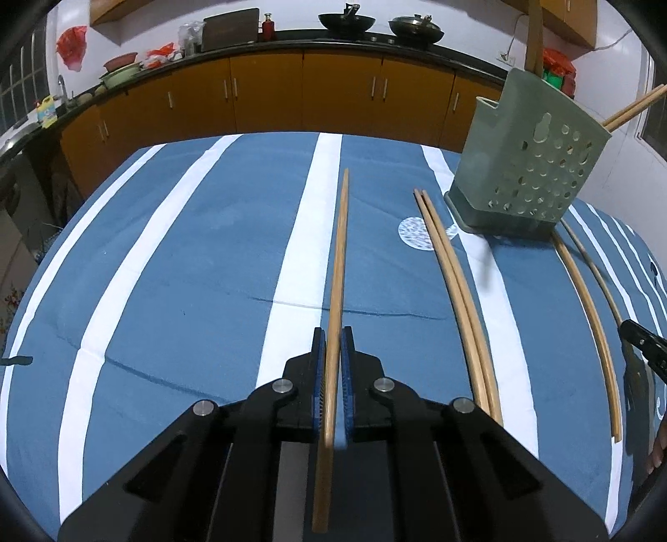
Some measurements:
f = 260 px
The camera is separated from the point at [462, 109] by 1023mm.
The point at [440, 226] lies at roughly 186mm from the camera.
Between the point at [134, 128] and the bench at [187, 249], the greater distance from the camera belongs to the point at [134, 128].
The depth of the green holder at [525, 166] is 140mm.
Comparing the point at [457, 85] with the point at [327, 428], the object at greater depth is the point at [457, 85].
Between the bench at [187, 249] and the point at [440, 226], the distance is 189mm.
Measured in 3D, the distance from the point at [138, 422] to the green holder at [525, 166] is 295mm.
